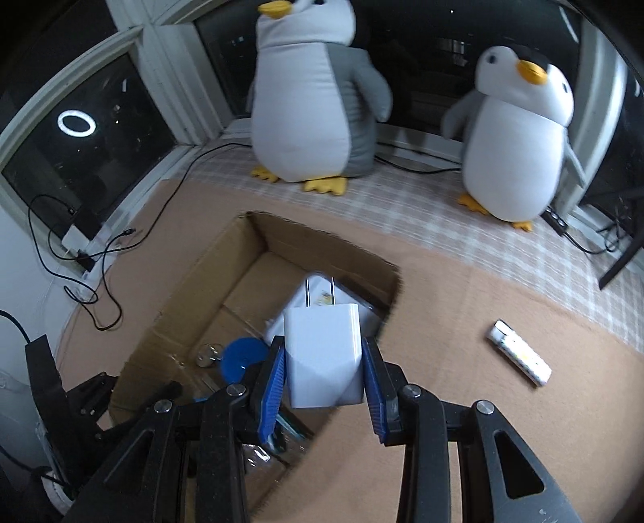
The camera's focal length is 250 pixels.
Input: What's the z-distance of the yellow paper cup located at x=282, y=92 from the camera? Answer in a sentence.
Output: I don't see a yellow paper cup.
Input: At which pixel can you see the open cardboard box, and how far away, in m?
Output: x=193, y=298, 0.218 m
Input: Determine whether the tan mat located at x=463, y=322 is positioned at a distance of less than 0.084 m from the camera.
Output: nope
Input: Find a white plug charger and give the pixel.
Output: x=322, y=354
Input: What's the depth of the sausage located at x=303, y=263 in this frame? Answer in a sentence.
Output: I can't answer that: there isn't a sausage in the photo.
